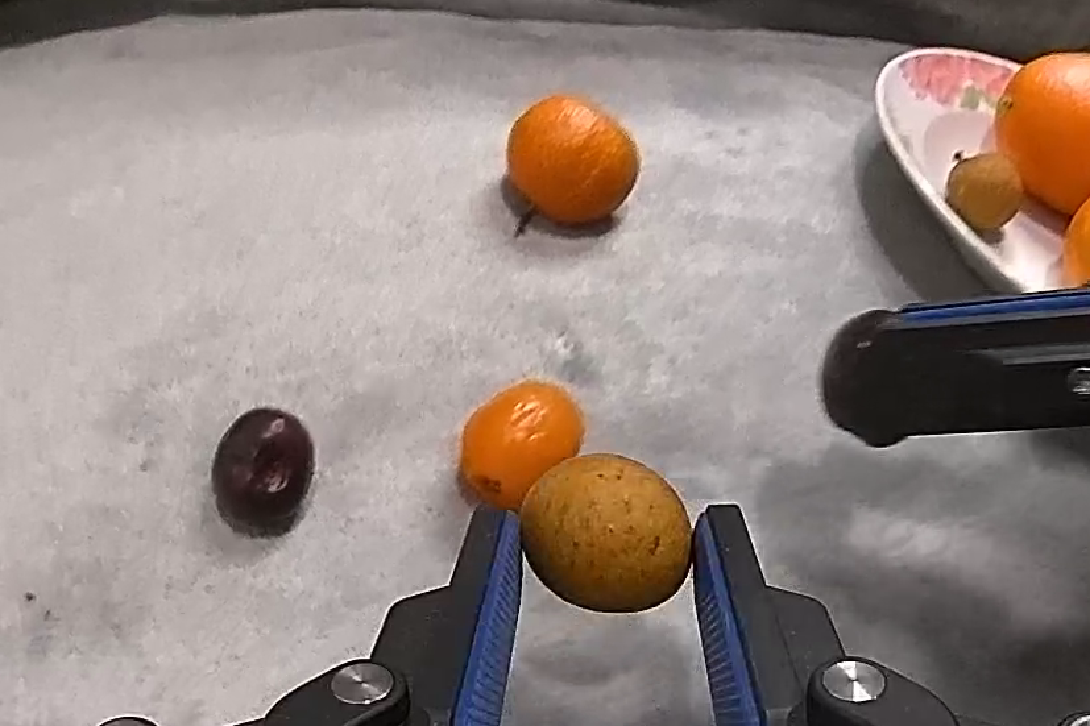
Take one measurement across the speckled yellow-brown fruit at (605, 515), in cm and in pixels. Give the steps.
Physical size ≈ 2.4 cm
Opposite edges: (605, 455), (605, 610)
Size in pixels = 610 − 455 = 155 px
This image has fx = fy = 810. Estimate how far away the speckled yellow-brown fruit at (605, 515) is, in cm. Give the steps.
Depth = focal length × physical size / size in pixels = 810 × 2.4 / 155 = 12.5 cm
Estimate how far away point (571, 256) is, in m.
0.221
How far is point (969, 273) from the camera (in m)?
0.252
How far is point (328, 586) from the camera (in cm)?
14.3
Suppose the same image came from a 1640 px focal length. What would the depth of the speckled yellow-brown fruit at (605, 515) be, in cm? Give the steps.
Depth = focal length × physical size / size in pixels = 1640 × 2.4 / 155 = 25.4 cm
